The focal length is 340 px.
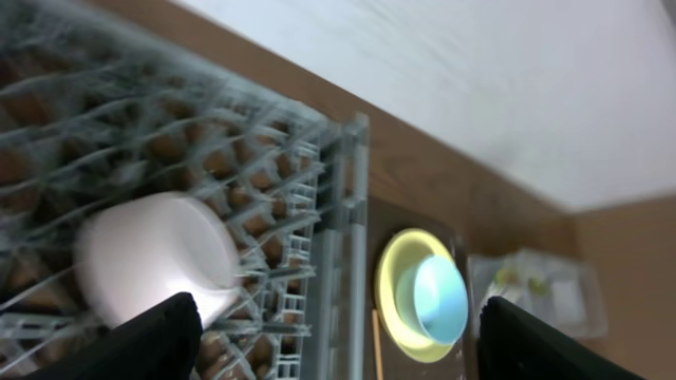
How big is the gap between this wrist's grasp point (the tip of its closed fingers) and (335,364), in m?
0.270

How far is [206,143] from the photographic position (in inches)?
14.66

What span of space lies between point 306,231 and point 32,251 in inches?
9.91

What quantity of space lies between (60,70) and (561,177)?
0.959 m

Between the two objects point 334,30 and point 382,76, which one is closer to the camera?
point 334,30

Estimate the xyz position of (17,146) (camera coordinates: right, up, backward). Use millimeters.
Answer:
(-259, 36, -272)

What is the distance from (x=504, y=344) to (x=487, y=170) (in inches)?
30.25

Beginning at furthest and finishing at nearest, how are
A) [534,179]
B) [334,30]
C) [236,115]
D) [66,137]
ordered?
[534,179] > [334,30] > [236,115] > [66,137]

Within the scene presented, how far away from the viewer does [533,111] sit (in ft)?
1.938

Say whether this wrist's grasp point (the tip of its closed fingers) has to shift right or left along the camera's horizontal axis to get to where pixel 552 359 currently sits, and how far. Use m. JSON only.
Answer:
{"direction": "right", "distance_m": 0.042}

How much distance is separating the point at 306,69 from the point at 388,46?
125mm

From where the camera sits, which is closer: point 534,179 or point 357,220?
point 357,220

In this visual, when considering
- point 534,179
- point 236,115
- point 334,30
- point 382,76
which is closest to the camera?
point 236,115

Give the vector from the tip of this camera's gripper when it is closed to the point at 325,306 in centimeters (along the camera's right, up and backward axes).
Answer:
(-1.5, -9.0, -26.9)

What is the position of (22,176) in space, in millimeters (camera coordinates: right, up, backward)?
(-252, 11, -269)

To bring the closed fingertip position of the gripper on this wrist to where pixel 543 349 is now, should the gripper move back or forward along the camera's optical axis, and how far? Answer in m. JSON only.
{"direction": "back", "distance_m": 0.027}

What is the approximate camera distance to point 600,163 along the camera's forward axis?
2.493 ft

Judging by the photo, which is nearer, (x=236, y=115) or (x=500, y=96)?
(x=236, y=115)

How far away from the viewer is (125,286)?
213 millimetres

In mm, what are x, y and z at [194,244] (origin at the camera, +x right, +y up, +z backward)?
(-106, -39, -248)

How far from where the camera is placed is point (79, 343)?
264mm

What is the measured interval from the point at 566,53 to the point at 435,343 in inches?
17.77

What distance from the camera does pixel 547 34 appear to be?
43.8cm

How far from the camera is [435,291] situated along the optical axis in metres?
0.537

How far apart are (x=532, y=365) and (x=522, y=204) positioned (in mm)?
881

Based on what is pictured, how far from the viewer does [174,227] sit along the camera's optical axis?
236 millimetres

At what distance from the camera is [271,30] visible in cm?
45.0
